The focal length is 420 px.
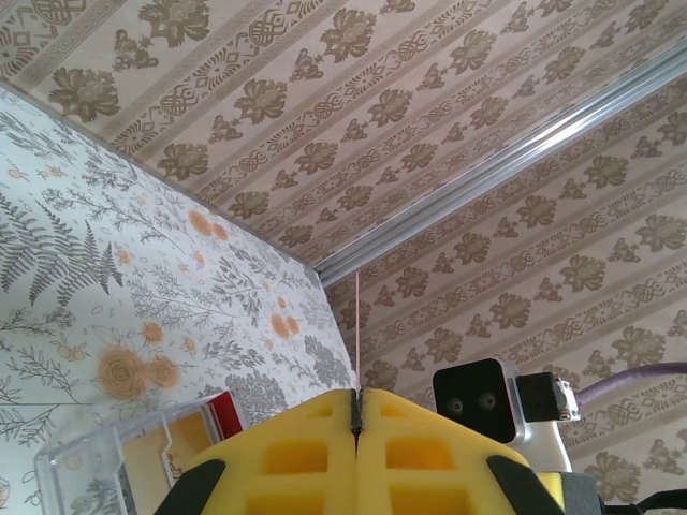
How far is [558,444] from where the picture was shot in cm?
19.0

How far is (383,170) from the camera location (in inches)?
28.90

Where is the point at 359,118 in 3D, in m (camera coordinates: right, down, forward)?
(0.018, -0.206, 0.617)

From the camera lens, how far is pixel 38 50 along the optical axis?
15.75 inches

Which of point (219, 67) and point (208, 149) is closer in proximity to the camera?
point (219, 67)

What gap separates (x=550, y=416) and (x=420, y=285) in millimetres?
640

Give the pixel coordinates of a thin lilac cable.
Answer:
(633, 374)

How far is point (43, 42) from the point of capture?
396mm

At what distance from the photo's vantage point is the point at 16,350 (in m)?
0.271

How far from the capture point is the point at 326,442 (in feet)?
0.222

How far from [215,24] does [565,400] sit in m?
0.466

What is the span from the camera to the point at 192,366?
15.98 inches

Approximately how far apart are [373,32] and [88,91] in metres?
0.332

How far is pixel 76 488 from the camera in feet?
0.848

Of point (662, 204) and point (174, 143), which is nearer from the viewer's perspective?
point (174, 143)

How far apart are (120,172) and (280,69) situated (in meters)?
0.223

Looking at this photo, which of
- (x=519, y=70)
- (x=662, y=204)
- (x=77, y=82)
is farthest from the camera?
(x=662, y=204)

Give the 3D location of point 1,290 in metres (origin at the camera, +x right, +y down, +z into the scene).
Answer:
(-0.236, 0.022, 0.283)
